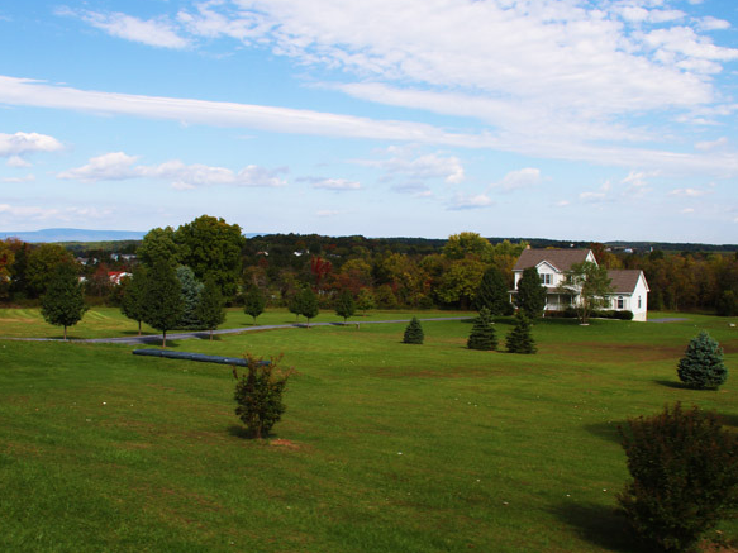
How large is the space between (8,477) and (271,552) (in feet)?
14.5

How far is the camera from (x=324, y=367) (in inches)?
1359

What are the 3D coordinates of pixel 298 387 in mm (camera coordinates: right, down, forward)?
(-2923, 4603, 26286)

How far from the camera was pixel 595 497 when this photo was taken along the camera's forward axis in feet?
39.8

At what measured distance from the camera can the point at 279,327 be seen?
6336 cm

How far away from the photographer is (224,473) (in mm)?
11788

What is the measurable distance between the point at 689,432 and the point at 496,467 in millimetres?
5465

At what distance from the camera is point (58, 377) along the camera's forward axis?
23729mm

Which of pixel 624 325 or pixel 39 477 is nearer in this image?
pixel 39 477

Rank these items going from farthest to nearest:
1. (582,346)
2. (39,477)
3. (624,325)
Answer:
1. (624,325)
2. (582,346)
3. (39,477)

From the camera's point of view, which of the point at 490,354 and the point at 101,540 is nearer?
the point at 101,540

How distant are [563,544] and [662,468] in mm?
1847

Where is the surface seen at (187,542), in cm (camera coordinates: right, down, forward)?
(-230, 338, 801)

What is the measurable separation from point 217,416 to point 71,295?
2840 cm

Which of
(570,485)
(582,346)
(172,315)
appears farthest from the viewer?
(582,346)

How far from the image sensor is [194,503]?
31.8 ft

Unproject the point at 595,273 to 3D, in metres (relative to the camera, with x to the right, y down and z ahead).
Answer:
(25.88, -0.23, 73.95)

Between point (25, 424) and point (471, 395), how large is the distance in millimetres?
17193

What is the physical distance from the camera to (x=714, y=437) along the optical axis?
913 cm

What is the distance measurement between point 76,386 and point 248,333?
35.0 metres

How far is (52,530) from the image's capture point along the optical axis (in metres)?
7.67

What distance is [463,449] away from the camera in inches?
623

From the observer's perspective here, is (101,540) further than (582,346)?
No
